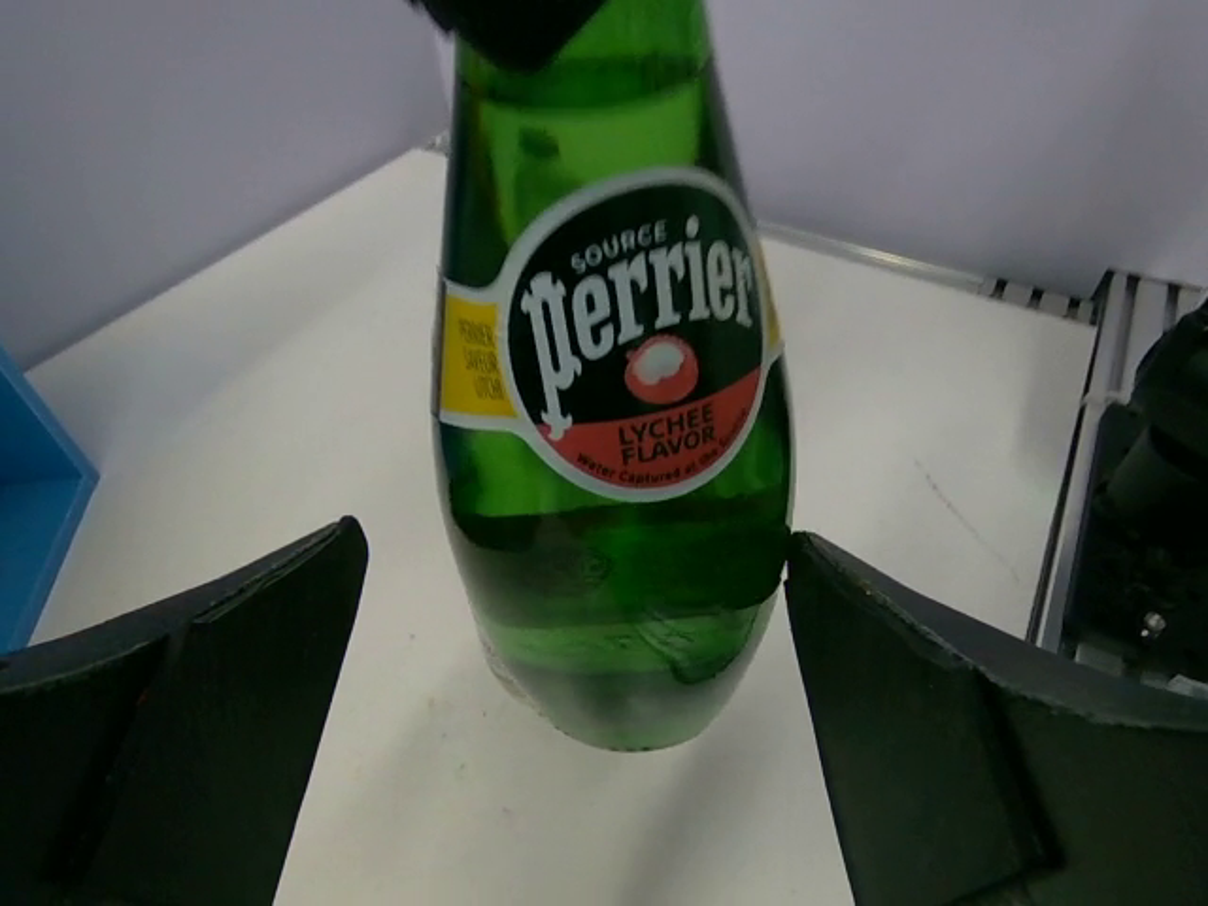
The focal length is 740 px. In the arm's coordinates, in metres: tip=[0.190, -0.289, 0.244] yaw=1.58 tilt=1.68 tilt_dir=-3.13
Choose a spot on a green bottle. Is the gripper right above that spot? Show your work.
Green bottle: at (614, 423)
Spot straight below the gripper: (571, 545)
Gap right in the image ≈ 0.010 m
Gap up in the image ≈ -0.015 m (measured in the arm's xy plane; from this camera angle, the point appears above the landing spot)
Image right, in the arm's axes = (cos(yaw), sin(yaw)) = (cos(1.58), sin(1.58)) = (-0.009, 1.000)
Image up, in the arm's axes = (-sin(yaw), cos(yaw)) = (-1.000, -0.009)
Move = gap right × image right + gap up × image up = 0.010 × (-0.009, 1.000) + (-0.015) × (-1.000, -0.009) = (0.015, 0.010) m
Target = tip + move = (0.190, -0.289) + (0.015, 0.010) = (0.205, -0.279) m
Length of the move = √(0.015² + 0.010²) = 0.018 m
Lined up (within 0.02 m)? 0.018 < 0.02, so yes
